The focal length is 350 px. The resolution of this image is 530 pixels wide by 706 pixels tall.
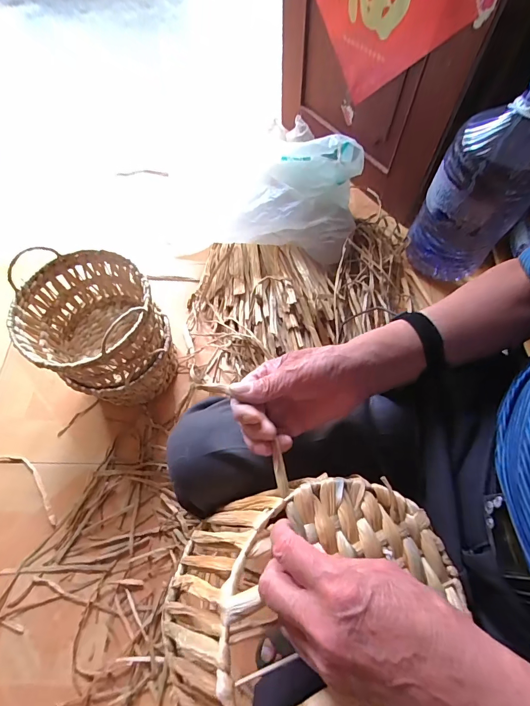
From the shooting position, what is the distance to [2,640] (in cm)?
70.1

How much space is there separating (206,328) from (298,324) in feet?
0.85

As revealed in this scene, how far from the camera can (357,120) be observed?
1042 mm

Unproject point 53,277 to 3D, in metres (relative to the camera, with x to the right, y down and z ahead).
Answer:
(-0.442, -0.159, 0.737)

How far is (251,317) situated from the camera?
93.1 cm

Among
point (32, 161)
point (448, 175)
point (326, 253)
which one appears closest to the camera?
point (448, 175)

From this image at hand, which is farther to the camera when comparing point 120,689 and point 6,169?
point 6,169

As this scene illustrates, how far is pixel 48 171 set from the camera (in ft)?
5.32

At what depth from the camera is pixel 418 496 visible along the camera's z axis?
0.37m

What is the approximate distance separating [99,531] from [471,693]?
77.9 centimetres

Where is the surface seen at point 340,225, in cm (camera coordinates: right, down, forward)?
(20.8, -35.1, 97.0)

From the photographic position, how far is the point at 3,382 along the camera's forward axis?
0.94 metres

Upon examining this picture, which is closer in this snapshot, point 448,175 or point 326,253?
point 448,175

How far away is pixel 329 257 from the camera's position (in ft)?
3.25

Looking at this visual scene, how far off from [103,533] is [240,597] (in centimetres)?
65.3

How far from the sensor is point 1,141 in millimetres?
1469

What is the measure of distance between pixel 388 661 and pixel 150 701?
722 mm

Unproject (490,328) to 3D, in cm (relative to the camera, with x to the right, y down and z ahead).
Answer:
(23.6, -2.6, 36.8)

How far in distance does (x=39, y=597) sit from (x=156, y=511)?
0.909 ft

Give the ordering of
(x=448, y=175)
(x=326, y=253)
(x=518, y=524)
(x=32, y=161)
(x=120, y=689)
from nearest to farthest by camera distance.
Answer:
1. (x=518, y=524)
2. (x=120, y=689)
3. (x=448, y=175)
4. (x=326, y=253)
5. (x=32, y=161)

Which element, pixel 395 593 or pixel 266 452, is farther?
pixel 266 452

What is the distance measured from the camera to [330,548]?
0.985ft

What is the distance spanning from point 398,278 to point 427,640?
0.93m
